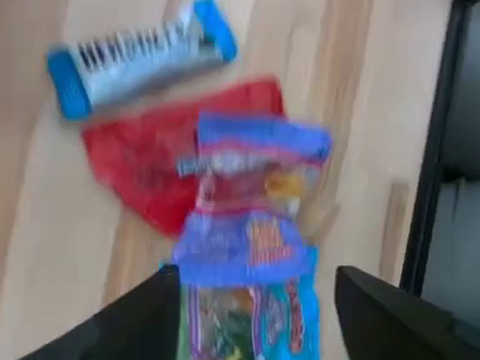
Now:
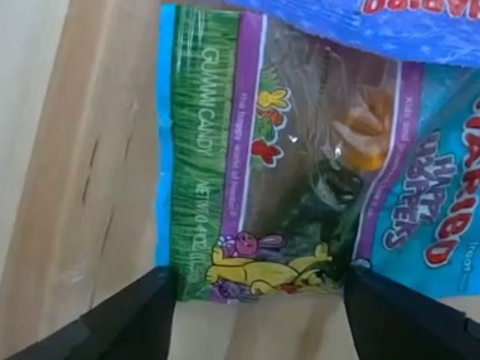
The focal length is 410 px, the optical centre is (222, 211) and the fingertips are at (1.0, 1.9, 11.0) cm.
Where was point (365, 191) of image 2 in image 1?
[251, 322]
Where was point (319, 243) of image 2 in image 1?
[236, 349]
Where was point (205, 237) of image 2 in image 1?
[182, 359]
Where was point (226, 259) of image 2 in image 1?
out of view
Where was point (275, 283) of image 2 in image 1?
out of view
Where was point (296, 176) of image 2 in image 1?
[219, 319]
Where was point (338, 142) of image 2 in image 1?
[234, 307]
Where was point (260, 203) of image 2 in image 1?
[206, 340]
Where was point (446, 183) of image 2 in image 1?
[284, 316]
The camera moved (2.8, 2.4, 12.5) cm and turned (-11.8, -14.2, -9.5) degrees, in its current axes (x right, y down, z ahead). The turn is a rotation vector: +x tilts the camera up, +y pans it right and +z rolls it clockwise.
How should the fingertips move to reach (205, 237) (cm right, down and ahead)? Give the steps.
Same point in image 1: (182, 359)
Lens distortion: small
With the camera's turn undone = (182, 359) rotated by (11.8, 14.2, 9.5) degrees = (268, 269)
Disparity in x = 268 − 205 = 63 px
Pixels from centre = 268 − 222 = 46 px
Depth = (focal length × move right − pixels from centre × move ahead) / disparity = (410 × 2.8 − 46 × 12.5) / 63 = (1148 − 575) / 63 = 573 / 63 = 9.1 cm
Right of the camera = (x − centre x) × depth / focal length = (205 − 222) × 9.1 / 410 = -0.4 cm
Down from the camera = (y − centre y) × depth / focal length = (237 − 211) × 9.1 / 410 = 0.6 cm
From the fingertips = (right, down, depth) − fingertips = (-0.4, 0.6, 9.1) − (1.0, 1.9, 11.0) = (-1.4, -1.3, -1.9) cm
Is that point where the fingertips would close? no
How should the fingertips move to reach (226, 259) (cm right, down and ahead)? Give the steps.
Same point in image 1: out of view, so can't triangulate
Depth ≈ 10.2 cm
Right of the camera = (x − centre x) × depth / focal length = (226 − 222) × 10.2 / 410 = 0.1 cm
Down from the camera = (y − centre y) × depth / focal length = (259 − 211) × 10.2 / 410 = 1.2 cm
From the fingertips = (right, down, depth) − fingertips = (0.1, 1.2, 10.2) − (1.0, 1.9, 11.0) = (-0.9, -0.7, -0.8) cm
Is that point where the fingertips would close? yes
